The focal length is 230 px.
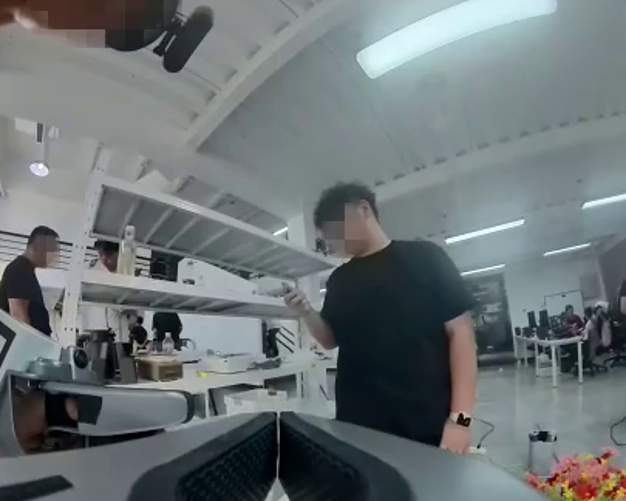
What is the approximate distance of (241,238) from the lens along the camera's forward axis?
58.78 inches

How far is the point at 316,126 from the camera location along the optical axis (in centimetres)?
204.4

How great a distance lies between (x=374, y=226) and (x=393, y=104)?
152.6cm

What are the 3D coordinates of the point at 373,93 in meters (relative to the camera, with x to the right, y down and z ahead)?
(0.496, -1.261, 1.765)

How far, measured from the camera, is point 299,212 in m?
2.858

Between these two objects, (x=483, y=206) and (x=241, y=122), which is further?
(x=483, y=206)

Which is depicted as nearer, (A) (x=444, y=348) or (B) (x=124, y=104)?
(A) (x=444, y=348)

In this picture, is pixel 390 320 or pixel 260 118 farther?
pixel 260 118

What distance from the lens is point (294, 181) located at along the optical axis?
274.0cm

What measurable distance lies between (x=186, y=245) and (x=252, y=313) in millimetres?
709

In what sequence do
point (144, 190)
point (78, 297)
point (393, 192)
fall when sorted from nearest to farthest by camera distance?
point (78, 297) < point (144, 190) < point (393, 192)

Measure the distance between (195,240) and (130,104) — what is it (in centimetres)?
132.5

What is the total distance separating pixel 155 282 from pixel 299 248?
109.1 centimetres

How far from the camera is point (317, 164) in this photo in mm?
2520

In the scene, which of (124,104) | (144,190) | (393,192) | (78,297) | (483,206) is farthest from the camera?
(483,206)

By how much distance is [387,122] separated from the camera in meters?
2.055

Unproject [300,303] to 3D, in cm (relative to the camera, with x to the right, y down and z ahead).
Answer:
(-4.5, 20.2, 87.1)

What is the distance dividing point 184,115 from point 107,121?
0.615m

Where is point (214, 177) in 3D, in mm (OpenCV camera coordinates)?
(-930, -738, 2140)

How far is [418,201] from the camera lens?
3.276 metres

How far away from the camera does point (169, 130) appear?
1686 millimetres

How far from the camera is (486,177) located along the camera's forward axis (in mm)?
2708

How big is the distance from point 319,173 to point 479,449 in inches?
129.60
